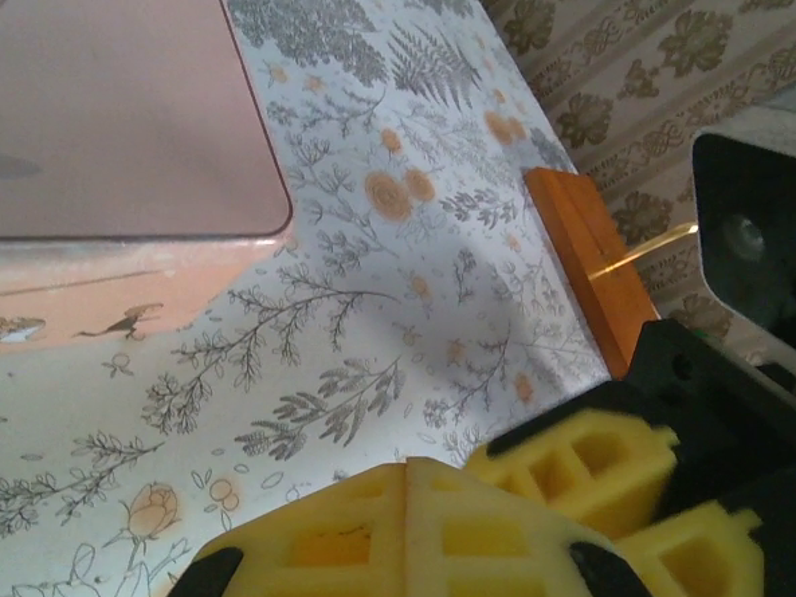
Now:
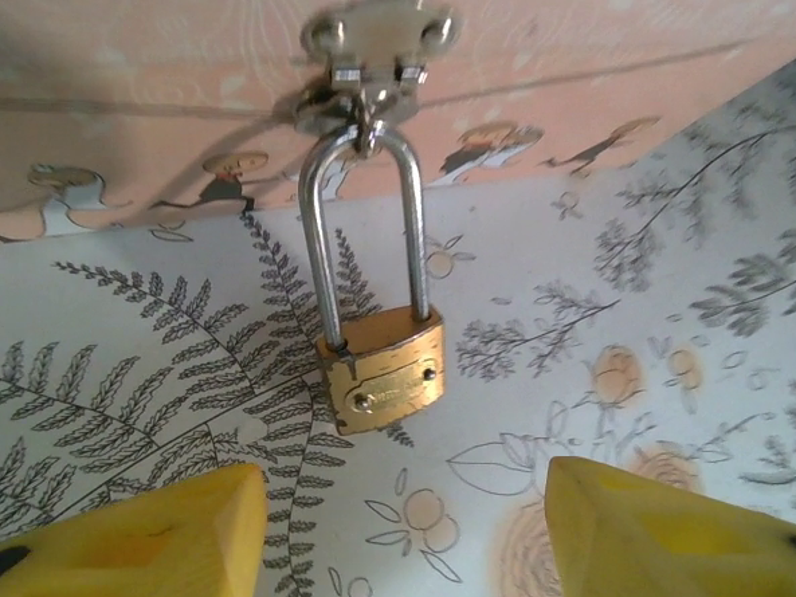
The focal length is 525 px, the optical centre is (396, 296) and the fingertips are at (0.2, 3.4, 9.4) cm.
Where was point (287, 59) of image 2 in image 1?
out of view
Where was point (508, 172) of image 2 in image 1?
[42, 343]
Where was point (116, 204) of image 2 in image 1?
out of view
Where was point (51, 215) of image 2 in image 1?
out of view
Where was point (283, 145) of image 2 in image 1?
out of view
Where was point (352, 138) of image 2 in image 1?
out of view
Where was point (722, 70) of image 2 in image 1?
[176, 278]
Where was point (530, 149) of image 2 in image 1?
[46, 328]
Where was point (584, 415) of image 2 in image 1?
[115, 551]
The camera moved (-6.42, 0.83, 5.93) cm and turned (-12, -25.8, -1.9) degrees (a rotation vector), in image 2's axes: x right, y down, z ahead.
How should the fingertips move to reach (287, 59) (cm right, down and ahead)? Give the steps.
Same point in image 1: out of view, so can't triangulate
Estimated depth ≈ 7.6 cm
Right of the camera = (x − centre x) × depth ÷ focal length = (287 − 396) × 7.6 ÷ 525 = -1.6 cm
Down from the camera = (y − centre y) × depth ÷ focal length = (59 − 296) × 7.6 ÷ 525 = -3.4 cm
From the fingertips = (right, down, depth) − fingertips = (-1.6, -3.4, 7.6) − (0.2, 3.4, 9.4) = (-1.8, -6.8, -1.8) cm
Would the fingertips close on that exact spot? no
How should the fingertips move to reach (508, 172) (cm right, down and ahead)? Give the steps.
Same point in image 1: (42, 343)
Lens distortion: small
With the camera's turn undone = (42, 343) rotated by (12, 25.8, 1.9) degrees = (321, 226)
Parallax in x = 321 − 508 = -187 px
Pixels from centre = 321 − 396 = -75 px
Depth = (focal length × move right − pixels from centre × move ahead) ÷ parallax = (525 × (-6.42) − (-75) × 5.93) ÷ (-187) = (-3370.5 − (-444.75)) ÷ (-187) = -2925.75 ÷ (-187) = 15.6 cm
Right of the camera = (x − centre x) × depth ÷ focal length = (508 − 396) × 15.6 ÷ 525 = 3.3 cm
Down from the camera = (y − centre y) × depth ÷ focal length = (172 − 296) × 15.6 ÷ 525 = -3.7 cm
From the fingertips = (right, down, depth) − fingertips = (3.3, -3.7, 15.6) − (0.2, 3.4, 9.4) = (3.1, -7.1, 6.2) cm
Would the fingertips close on that exact spot? no
